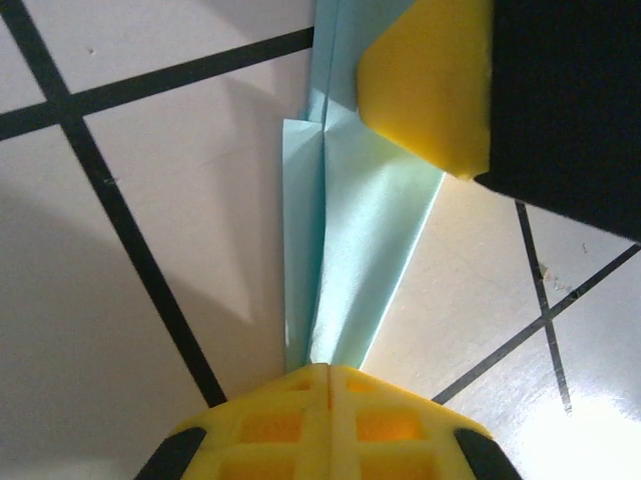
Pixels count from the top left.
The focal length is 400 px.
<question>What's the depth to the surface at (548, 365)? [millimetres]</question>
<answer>About 131mm</answer>
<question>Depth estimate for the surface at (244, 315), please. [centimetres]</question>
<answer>About 8.6cm</answer>
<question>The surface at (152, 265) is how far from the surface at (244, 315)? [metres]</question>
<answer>About 0.022m</answer>
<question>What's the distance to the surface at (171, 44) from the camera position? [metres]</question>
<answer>About 0.074m</answer>
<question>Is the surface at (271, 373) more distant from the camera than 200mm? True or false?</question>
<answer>False</answer>
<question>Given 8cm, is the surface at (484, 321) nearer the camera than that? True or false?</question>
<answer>False</answer>
